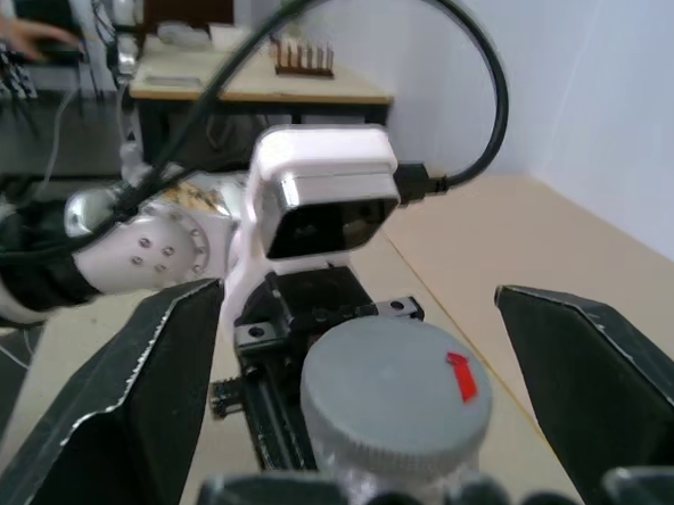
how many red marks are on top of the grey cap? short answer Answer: Just one
Point (543, 295) is how far from the lid at pixel (392, 389)? Use mm. Answer: About 39 mm apart.
Guess how far the lid at pixel (392, 389) is from the lens. Use mm. Answer: The depth is 103 mm.
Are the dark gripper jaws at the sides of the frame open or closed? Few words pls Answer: Open, spread wide apart
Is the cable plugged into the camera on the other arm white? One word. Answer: No
